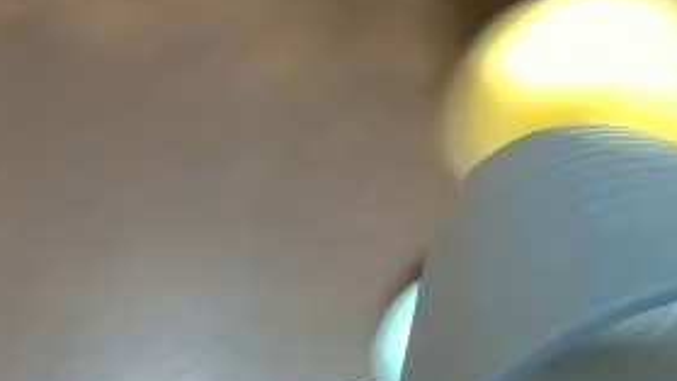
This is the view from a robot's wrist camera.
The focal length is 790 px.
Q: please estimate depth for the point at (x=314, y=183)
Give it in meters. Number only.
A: 0.313
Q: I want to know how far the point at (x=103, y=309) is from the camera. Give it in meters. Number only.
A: 0.311
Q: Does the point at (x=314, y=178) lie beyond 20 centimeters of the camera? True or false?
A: True
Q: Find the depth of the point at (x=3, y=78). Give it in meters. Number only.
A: 0.303
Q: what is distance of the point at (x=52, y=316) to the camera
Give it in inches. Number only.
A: 12.2
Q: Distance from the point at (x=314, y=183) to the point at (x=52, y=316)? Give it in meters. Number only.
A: 0.112
